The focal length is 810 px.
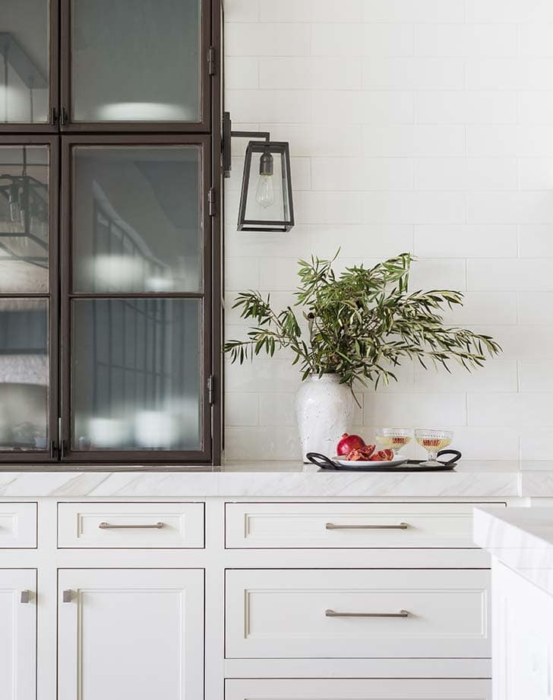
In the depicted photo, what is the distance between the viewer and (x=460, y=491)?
7.48ft

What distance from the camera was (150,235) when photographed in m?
2.53

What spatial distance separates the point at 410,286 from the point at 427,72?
778 mm

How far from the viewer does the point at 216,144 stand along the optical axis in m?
2.51

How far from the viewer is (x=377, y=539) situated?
7.46ft

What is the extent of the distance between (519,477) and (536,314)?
811 millimetres

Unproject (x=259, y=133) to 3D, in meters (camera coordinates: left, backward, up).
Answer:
(0.06, -2.80, 0.75)

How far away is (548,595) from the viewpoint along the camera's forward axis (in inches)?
37.3

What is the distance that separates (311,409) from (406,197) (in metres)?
0.86

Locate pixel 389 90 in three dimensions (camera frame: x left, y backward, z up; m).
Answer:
(-0.41, -2.91, 0.93)

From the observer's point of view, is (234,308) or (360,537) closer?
(360,537)

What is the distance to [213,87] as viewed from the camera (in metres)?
2.53

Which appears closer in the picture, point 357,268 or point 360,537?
point 360,537

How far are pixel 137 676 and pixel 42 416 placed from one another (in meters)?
0.82

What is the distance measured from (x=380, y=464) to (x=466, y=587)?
0.41 metres

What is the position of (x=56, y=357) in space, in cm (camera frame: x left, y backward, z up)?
(68, -249, -2)

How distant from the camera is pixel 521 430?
9.42 feet

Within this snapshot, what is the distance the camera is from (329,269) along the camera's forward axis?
278 cm

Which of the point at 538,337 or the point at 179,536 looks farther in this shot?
the point at 538,337

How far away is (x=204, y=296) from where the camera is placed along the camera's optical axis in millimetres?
2502

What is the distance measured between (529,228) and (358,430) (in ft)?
3.11
